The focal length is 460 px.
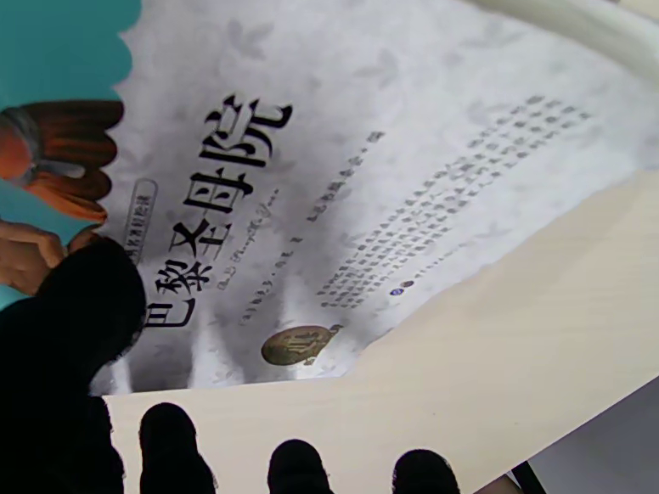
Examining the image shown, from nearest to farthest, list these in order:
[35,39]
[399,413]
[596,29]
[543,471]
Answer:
[35,39], [596,29], [399,413], [543,471]

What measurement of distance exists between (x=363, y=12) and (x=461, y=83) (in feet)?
0.094

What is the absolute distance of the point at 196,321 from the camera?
5.41 inches

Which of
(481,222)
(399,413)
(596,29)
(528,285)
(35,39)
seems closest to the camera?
(35,39)

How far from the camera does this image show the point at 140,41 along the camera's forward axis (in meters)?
0.077

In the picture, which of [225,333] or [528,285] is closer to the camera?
[225,333]

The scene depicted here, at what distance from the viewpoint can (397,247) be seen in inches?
5.51

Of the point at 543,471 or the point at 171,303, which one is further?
the point at 543,471

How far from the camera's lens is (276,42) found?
8.5 centimetres

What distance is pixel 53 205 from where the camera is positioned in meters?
0.091

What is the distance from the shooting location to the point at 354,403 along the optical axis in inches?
9.85

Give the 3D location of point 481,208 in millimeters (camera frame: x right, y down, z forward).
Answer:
(40, -10, 136)

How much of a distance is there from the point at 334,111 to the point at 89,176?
0.053 metres

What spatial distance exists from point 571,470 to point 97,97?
71.3 cm

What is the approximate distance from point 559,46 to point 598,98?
0.068 ft

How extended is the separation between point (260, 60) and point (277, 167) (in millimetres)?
26

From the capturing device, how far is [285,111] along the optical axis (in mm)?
96

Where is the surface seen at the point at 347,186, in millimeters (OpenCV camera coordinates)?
(4, -15, 117)

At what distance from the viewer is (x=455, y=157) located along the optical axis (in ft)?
0.392

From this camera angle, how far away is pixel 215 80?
8.7 cm

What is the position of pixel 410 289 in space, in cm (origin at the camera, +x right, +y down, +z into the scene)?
(2.5, 1.4, 16.0)

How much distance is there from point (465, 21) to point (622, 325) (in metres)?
0.206

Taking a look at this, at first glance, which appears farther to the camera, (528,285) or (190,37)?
(528,285)
